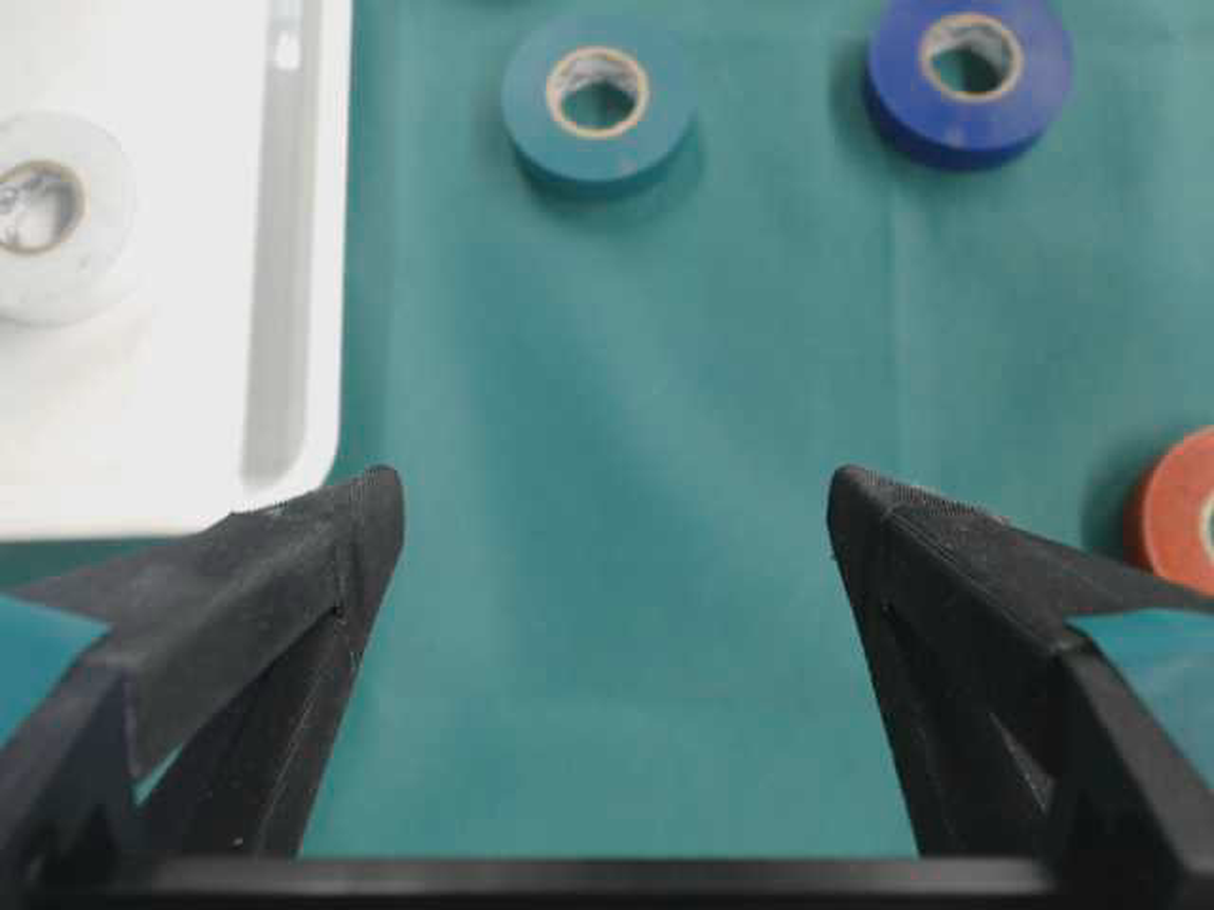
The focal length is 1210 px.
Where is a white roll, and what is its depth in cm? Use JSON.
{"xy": [65, 171], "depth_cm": 43.4}
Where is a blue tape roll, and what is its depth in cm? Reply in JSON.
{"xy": [945, 127], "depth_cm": 44.1}
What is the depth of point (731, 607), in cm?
41.4
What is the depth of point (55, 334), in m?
0.442
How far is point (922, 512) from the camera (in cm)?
13.6
